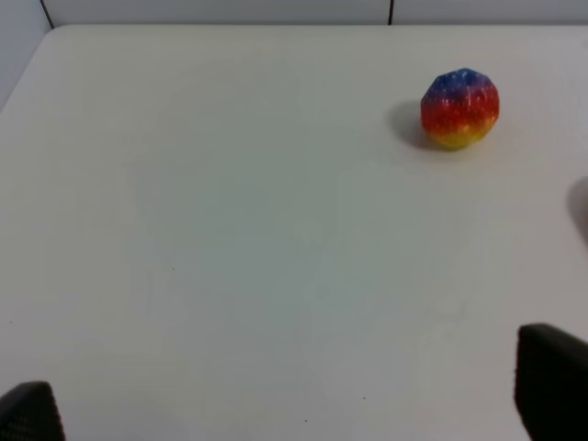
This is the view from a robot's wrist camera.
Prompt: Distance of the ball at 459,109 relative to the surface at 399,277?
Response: Somewhere around 6.9in.

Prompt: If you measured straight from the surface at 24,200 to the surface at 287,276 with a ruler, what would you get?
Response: Close to 9.9in.

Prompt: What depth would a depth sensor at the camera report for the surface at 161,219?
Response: 19.3in or so.

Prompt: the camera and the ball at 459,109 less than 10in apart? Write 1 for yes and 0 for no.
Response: 0

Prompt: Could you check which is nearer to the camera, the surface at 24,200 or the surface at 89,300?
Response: The surface at 89,300 is closer to the camera.

